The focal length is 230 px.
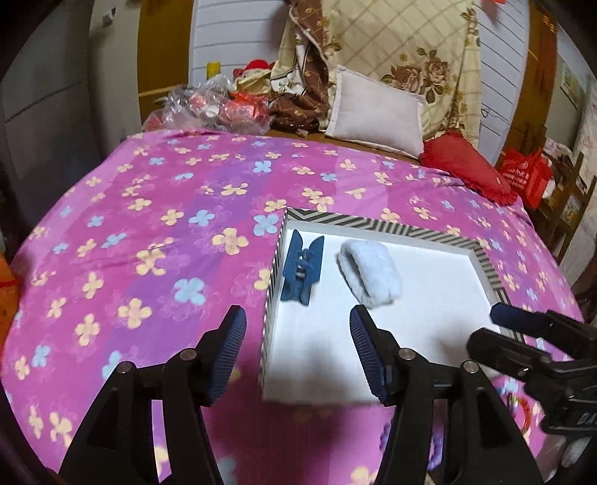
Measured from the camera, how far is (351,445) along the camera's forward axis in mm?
139

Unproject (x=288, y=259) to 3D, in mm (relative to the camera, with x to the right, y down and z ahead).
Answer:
(-9, 8, 218)

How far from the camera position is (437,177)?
492mm

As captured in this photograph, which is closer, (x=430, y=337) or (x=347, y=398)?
(x=347, y=398)

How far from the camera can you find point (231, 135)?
0.595m

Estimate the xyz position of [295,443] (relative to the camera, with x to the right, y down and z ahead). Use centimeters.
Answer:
(-0.3, 15.7, 13.9)

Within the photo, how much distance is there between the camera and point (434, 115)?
0.776 m

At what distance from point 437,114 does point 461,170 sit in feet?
1.243

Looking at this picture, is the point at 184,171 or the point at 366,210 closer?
the point at 366,210

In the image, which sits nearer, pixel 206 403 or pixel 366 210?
pixel 206 403

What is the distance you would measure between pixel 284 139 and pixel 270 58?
0.575 meters

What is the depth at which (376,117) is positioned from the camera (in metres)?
0.731

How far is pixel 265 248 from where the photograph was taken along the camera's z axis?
0.290 m

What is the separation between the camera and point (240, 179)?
408 millimetres

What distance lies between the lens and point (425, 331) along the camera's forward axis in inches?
8.81

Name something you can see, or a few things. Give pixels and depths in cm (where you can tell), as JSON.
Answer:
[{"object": "fluffy white scrunchie", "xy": [371, 272], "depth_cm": 23.4}, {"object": "blue hair clip", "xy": [300, 269], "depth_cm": 22.3}, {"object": "bedspread", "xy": [149, 208], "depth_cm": 32.4}, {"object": "folded floral quilt", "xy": [410, 48]}, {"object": "tray", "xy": [377, 222], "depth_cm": 30.1}]

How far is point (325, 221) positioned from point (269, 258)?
3.54 inches

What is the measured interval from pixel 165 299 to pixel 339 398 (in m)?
0.204
